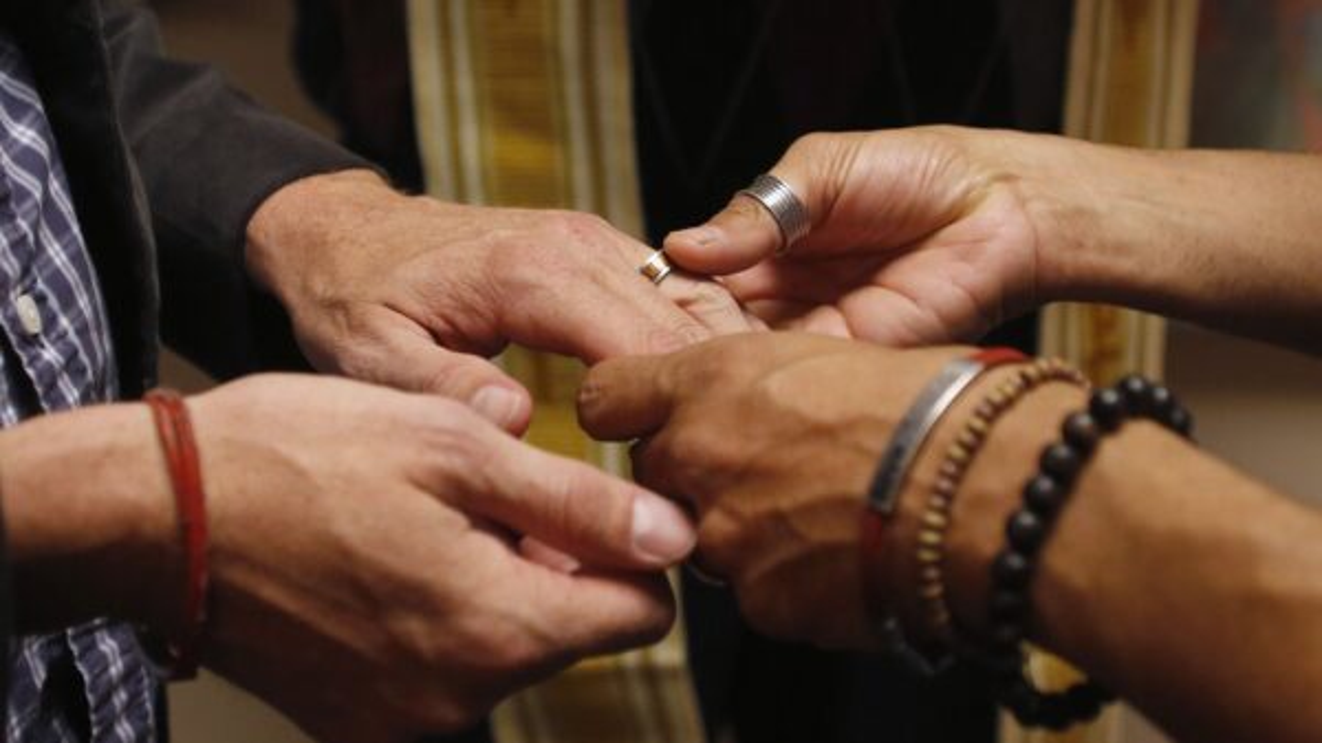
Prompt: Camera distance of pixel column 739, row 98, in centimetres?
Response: 67.0 cm

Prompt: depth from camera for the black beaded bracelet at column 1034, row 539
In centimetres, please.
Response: 40.5 cm

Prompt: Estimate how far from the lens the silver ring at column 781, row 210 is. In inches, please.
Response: 20.9 in

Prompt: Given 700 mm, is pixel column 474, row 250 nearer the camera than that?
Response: yes

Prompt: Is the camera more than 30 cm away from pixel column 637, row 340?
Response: yes

